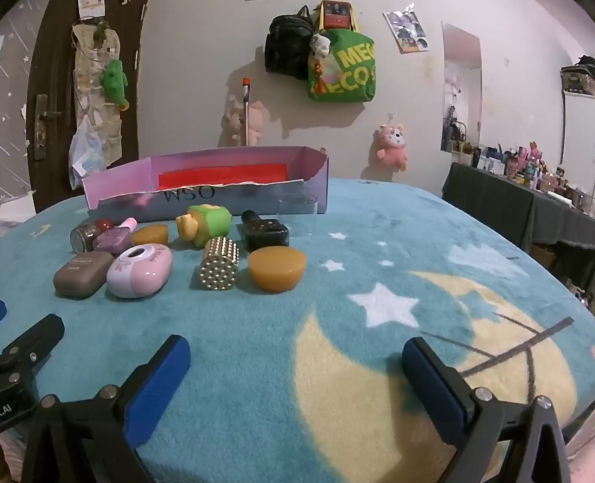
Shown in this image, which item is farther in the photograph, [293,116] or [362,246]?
[293,116]

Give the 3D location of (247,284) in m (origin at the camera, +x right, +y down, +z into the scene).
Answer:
(-0.032, 0.027, 0.162)

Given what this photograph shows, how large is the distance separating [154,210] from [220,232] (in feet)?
0.391

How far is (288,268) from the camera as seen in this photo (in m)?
0.151

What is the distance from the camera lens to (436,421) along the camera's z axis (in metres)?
0.061

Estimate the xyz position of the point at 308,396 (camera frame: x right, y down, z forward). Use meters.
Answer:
(0.004, 0.061, 0.088)

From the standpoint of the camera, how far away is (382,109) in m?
1.186

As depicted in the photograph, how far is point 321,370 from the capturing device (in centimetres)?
10.0

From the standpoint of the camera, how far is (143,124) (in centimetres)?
118.6

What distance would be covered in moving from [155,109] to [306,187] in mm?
1391

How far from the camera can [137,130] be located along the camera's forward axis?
1.187 meters

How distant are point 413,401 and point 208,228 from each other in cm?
18.2

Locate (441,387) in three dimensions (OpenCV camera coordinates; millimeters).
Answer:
(49, 47, 65)

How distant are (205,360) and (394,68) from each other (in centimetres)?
151.2

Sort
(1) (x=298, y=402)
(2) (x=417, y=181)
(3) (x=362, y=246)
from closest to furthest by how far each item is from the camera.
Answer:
(1) (x=298, y=402) < (3) (x=362, y=246) < (2) (x=417, y=181)

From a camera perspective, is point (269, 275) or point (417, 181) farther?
point (417, 181)

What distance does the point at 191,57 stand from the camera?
3.426 feet

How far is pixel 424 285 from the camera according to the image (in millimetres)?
160

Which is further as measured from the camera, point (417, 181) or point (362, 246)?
point (417, 181)

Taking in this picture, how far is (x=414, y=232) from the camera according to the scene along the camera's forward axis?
10.11 inches

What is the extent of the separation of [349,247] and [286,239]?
56 millimetres

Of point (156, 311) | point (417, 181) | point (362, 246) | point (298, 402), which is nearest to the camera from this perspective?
point (298, 402)

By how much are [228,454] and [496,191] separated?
128.3 centimetres
